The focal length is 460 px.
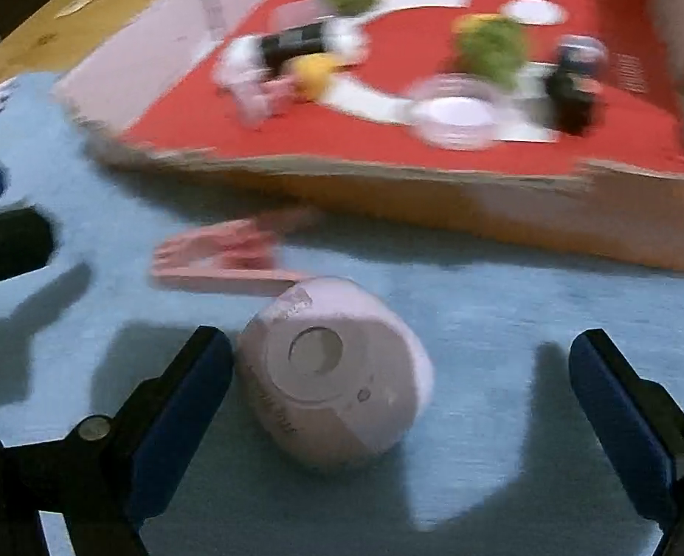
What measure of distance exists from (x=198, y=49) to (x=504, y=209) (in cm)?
21.7

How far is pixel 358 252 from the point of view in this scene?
15.0cm

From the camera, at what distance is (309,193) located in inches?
5.44

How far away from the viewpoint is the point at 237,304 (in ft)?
0.486

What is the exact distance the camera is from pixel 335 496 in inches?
4.45

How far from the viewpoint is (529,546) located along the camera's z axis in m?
0.096

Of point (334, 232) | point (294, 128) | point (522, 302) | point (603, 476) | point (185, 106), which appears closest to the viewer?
point (603, 476)

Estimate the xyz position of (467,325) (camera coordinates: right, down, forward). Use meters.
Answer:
(0.036, 0.014, 0.131)

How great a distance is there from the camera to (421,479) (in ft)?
0.365

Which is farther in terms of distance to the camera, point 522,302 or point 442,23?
point 442,23

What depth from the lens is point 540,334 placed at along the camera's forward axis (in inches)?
4.89

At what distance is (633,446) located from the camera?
0.072m

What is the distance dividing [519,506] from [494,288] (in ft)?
0.217

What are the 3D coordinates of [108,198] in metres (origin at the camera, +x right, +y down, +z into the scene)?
(-0.109, -0.032, 0.189)

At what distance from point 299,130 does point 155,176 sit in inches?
2.69

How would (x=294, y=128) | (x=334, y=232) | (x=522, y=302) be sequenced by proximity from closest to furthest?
(x=522, y=302) → (x=334, y=232) → (x=294, y=128)

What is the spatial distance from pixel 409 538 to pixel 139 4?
44.5cm

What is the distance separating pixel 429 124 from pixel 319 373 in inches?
4.33

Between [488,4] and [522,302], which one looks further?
[488,4]

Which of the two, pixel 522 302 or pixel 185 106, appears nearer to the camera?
pixel 522 302

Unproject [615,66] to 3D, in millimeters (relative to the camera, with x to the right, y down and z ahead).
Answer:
(132, -100, 175)

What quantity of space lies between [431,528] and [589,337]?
0.207ft

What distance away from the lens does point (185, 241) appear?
15.4 centimetres
